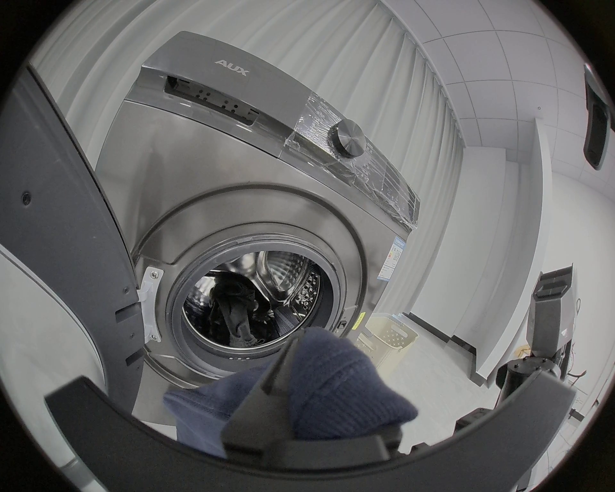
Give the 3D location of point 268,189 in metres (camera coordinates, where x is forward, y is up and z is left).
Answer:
(0.208, 0.073, 0.049)

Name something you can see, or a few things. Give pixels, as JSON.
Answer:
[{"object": "perforated drum", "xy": [288, 275]}]

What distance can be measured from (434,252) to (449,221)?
1.598ft

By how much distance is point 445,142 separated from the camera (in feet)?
4.300

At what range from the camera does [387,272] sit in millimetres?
390

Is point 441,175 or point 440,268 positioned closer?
point 441,175

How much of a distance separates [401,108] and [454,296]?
213.3cm

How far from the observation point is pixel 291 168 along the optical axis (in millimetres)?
203

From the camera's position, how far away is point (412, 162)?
3.683 ft

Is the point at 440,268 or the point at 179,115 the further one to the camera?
the point at 440,268

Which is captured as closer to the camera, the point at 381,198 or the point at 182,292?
the point at 182,292

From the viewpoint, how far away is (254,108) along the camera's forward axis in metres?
0.150

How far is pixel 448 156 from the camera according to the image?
1415 mm

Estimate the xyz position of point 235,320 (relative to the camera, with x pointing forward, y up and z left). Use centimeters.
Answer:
(39.4, -19.7, 18.6)

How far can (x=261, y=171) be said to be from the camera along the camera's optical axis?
189 mm

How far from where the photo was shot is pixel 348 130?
20.7 centimetres

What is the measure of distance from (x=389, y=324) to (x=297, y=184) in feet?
3.351

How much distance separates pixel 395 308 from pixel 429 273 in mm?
698
